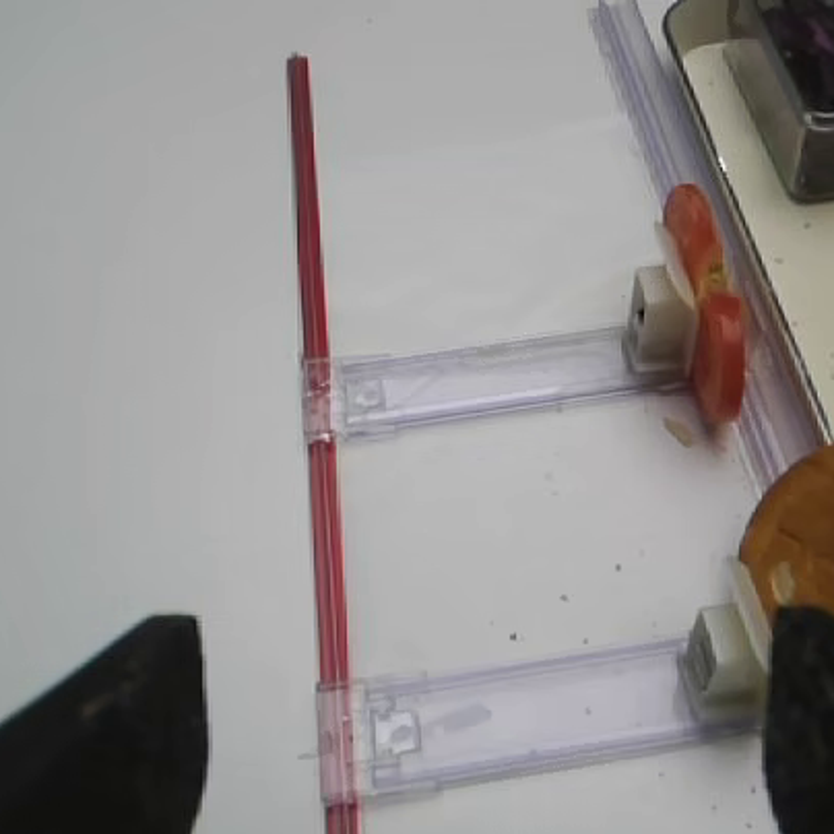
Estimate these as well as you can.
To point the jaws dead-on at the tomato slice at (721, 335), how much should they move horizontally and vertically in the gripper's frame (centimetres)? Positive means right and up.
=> [+8.5, -2.1]
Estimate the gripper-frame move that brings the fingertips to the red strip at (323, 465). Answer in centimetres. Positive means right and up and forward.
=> [-5.9, -7.9, +26.0]
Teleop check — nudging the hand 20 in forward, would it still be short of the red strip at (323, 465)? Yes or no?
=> No
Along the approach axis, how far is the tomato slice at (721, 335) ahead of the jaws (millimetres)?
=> 234
